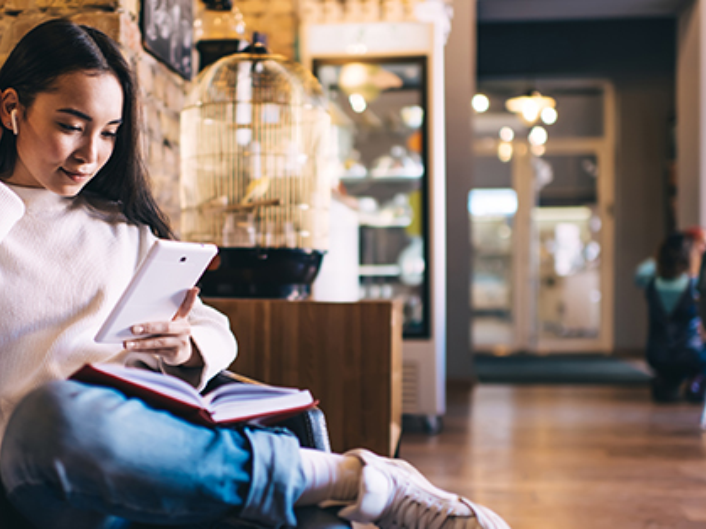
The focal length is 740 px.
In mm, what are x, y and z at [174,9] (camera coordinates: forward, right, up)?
(2257, -552, 790)

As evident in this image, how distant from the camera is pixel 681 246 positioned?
514 cm

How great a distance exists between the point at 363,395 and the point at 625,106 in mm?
7388

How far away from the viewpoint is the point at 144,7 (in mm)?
1992

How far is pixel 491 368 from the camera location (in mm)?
6938

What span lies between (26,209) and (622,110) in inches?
320

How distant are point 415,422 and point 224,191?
2.09 m

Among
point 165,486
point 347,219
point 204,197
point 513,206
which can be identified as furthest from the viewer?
point 513,206

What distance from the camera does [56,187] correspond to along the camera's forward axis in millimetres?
1335

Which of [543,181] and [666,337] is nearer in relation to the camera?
[666,337]

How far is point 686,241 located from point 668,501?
9.44 ft

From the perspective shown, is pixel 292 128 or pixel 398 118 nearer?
pixel 292 128

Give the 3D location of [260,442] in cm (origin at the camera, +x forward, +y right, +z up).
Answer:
(108, -14, -26)

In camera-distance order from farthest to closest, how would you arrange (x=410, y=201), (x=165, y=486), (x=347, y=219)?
(x=410, y=201), (x=347, y=219), (x=165, y=486)

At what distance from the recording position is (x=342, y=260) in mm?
2893

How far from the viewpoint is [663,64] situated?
709 cm

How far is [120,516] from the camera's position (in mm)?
1000

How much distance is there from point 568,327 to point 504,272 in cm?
94

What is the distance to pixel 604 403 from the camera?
495 centimetres

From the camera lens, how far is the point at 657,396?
5.10 m

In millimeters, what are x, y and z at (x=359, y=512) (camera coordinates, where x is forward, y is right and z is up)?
(1144, 10, -382)

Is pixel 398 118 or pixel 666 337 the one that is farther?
pixel 666 337

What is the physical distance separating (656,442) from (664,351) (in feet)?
4.73
